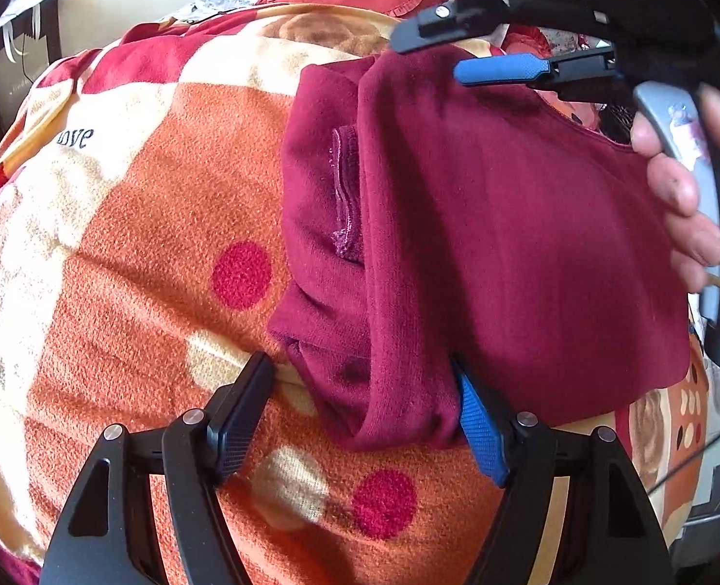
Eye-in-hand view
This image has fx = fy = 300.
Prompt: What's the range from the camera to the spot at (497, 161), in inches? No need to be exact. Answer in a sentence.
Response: The spot at (497, 161) appears at a camera distance of 6 inches.

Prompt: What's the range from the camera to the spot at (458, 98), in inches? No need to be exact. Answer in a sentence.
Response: The spot at (458, 98) appears at a camera distance of 6 inches.

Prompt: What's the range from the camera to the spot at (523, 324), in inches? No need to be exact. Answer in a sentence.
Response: The spot at (523, 324) appears at a camera distance of 5 inches.

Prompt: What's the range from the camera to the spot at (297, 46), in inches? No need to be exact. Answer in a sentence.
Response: The spot at (297, 46) appears at a camera distance of 6 inches.

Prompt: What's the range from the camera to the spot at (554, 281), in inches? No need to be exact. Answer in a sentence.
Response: The spot at (554, 281) appears at a camera distance of 5 inches.

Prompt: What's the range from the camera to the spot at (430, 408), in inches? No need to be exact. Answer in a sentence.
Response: The spot at (430, 408) appears at a camera distance of 4 inches.

